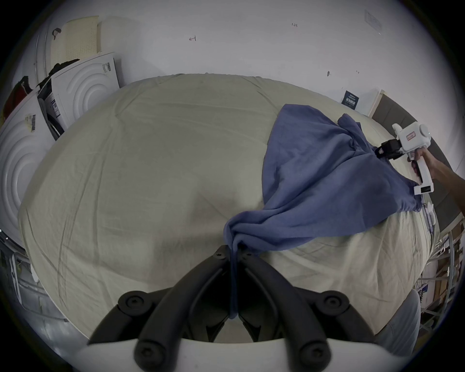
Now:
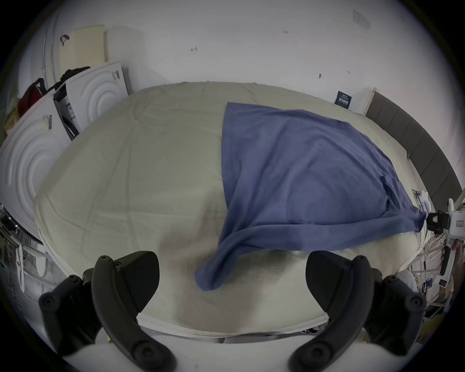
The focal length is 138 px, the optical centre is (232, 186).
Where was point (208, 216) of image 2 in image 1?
hidden
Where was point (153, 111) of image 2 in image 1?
[139, 106]
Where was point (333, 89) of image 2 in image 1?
[340, 88]
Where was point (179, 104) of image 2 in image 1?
[171, 97]
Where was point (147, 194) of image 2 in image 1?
[119, 243]
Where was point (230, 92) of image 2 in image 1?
[234, 85]
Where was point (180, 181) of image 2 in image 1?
[165, 226]
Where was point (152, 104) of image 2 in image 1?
[140, 98]
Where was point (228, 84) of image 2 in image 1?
[229, 77]
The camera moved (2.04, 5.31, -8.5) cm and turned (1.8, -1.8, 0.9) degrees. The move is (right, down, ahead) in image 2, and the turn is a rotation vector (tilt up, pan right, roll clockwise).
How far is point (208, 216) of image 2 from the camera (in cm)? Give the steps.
Same point in image 1: hidden, so can't triangulate
Estimated depth ≈ 17.7 cm
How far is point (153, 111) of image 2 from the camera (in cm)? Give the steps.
Same point in image 1: (139, 106)
Lens distortion: too large to triangulate
Estimated depth ≈ 38.8 cm
